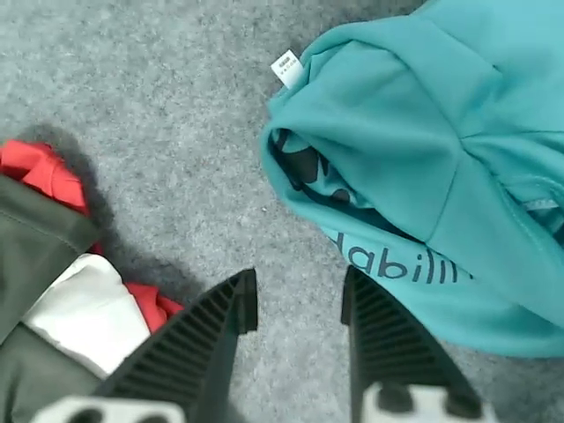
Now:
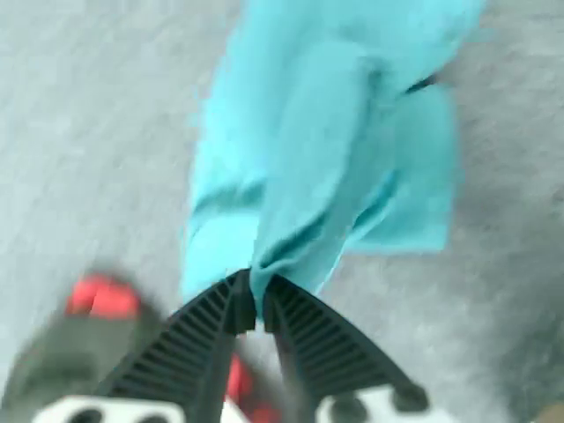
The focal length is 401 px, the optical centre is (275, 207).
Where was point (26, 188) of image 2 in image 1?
out of view
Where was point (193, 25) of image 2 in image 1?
out of view
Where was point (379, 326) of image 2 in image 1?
hidden
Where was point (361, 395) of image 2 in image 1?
on the gripper
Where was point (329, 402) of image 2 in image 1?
on the gripper
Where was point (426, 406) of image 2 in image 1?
on the gripper
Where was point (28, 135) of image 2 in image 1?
out of view
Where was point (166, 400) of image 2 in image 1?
on the gripper
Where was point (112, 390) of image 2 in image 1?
on the gripper
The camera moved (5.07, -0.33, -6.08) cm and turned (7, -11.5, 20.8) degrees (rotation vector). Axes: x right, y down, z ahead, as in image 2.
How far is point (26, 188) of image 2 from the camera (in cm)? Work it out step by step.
Match in image 1: out of view, so can't triangulate
Estimated depth ≈ 32.1 cm
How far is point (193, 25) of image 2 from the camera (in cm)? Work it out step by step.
Match in image 1: out of view, so can't triangulate
Estimated depth ≈ 25.1 cm
